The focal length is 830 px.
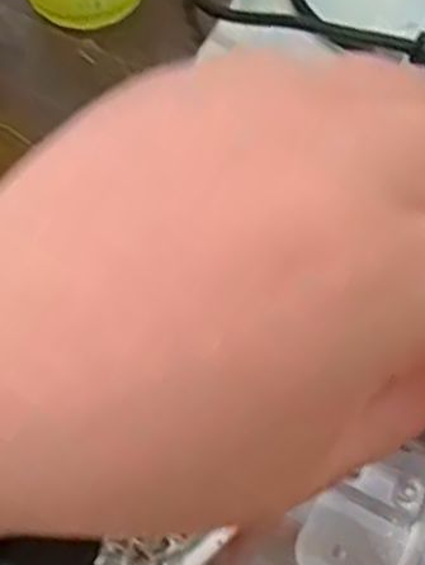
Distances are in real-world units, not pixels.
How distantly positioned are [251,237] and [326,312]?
0.015 metres

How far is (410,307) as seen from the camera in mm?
120

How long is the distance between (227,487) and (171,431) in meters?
0.016

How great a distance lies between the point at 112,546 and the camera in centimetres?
29.9

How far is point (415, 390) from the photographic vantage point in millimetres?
150

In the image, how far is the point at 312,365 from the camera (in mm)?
119

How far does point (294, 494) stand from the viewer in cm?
14.2

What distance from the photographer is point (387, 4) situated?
0.449 meters

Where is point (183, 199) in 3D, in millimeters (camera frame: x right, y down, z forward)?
(-4, -12, 126)

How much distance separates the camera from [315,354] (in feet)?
0.389

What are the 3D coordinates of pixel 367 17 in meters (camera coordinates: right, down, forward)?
(0.083, -0.141, 0.446)

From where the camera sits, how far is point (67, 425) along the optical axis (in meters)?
0.130

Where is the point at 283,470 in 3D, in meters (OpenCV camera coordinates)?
(0.012, 0.031, 0.134)

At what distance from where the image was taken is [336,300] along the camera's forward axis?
0.116m
